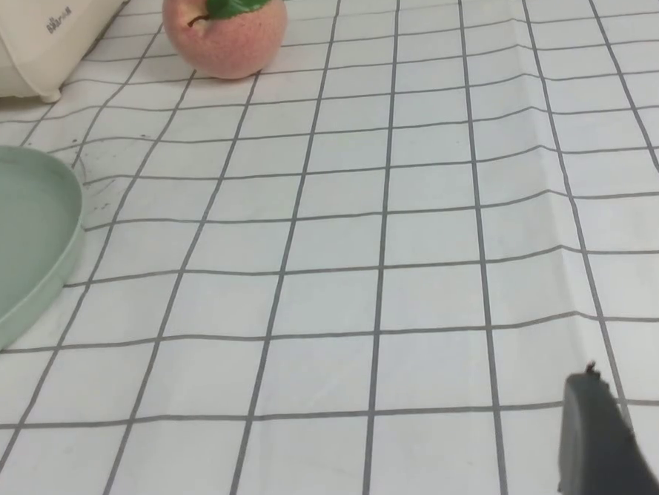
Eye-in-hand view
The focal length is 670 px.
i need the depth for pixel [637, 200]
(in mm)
Pixel [637, 200] sits about 316 mm away.

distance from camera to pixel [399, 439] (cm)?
Roughly 23.8 cm.

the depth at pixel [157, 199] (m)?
0.399 m.

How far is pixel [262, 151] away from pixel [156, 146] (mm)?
Close to 79 mm.

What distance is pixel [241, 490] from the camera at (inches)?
Approximately 9.5 in.

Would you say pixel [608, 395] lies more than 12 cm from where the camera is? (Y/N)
N

